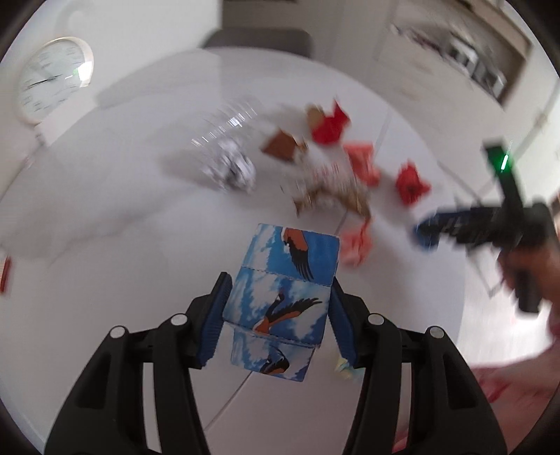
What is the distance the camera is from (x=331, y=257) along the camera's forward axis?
112 mm

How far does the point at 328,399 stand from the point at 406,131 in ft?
1.803

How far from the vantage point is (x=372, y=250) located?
25.0 centimetres

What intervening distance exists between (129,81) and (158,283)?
2.254 ft

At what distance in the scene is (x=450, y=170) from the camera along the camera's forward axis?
5.127 feet

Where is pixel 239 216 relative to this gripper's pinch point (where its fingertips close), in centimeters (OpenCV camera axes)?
(-4.3, -4.9, 12.4)

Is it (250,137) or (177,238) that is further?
(250,137)

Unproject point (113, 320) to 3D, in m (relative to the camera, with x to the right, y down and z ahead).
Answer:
(-0.181, 0.102, 0.175)

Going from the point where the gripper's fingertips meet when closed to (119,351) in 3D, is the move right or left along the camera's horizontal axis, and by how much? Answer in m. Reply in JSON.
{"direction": "left", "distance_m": 0.055}

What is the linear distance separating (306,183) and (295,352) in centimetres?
22.8

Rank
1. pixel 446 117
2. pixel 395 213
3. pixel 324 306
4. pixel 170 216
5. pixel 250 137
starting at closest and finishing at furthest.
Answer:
pixel 324 306 < pixel 170 216 < pixel 395 213 < pixel 250 137 < pixel 446 117

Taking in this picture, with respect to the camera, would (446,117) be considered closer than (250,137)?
No

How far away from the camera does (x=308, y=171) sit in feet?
0.991

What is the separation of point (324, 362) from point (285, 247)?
0.147 m

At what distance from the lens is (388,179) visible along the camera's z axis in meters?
0.317

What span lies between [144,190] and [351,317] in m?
0.295

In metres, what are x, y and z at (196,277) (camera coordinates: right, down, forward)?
(-0.083, 0.051, 0.214)

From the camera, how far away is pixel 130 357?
0.183 ft

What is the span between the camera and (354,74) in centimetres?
145.9

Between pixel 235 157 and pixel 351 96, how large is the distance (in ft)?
1.400

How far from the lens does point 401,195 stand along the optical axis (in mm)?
284

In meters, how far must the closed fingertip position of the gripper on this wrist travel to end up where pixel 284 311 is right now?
0.034

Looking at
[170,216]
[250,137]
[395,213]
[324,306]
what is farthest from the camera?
[250,137]

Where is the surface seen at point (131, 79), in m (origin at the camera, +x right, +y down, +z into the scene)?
(-0.478, -0.494, 0.463)

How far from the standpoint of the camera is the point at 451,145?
4.567 feet

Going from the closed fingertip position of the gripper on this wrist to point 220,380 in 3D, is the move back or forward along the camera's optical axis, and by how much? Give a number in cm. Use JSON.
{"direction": "forward", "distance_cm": 3.4}

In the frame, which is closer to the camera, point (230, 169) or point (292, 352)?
point (292, 352)
